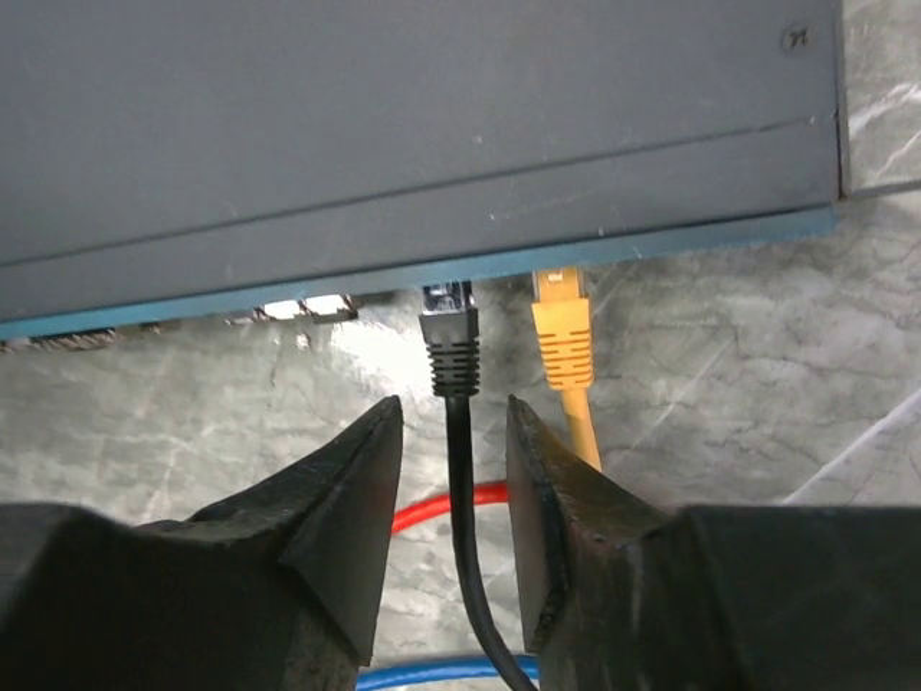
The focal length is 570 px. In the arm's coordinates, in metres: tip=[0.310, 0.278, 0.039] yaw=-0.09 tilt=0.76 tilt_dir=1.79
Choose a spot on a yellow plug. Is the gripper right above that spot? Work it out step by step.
Yellow plug: pixel (561, 310)
Spot straight below the gripper: (450, 412)
Gap right in the image ≈ 0.030 m
Gap up in the image ≈ 0.029 m
Image right, in the arm's axes = (cos(yaw), sin(yaw)) = (cos(-0.09), sin(-0.09)) = (0.996, -0.090)
Image up, in the arm's axes = (-sin(yaw), cos(yaw)) = (0.090, 0.996)
Move = gap right × image right + gap up × image up = 0.030 × (0.996, -0.090) + 0.029 × (0.090, 0.996) = (0.032, 0.026) m
Target = tip + move = (0.310, 0.278) + (0.032, 0.026) = (0.342, 0.304) m
Length of the move = √(0.032² + 0.026²) = 0.041 m
Lined up (within 0.02 m)? 0.041 ≥ 0.02, so no
